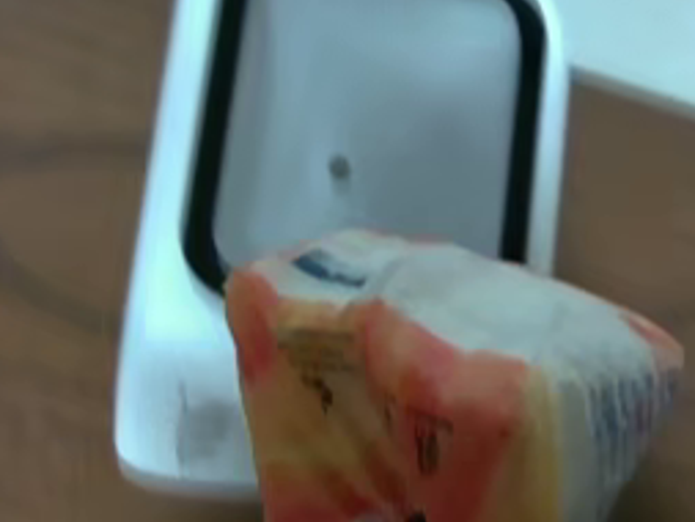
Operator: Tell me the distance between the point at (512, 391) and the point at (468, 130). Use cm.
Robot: Best guess: 13.0 cm.
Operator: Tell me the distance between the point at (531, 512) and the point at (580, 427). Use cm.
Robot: Best guess: 0.9 cm.
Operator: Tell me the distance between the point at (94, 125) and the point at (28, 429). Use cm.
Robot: Best guess: 9.0 cm.
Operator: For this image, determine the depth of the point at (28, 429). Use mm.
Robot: That's 229 mm.
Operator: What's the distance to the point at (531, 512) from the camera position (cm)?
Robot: Its depth is about 7.5 cm.
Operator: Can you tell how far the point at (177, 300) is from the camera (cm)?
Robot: About 18.1 cm from the camera.
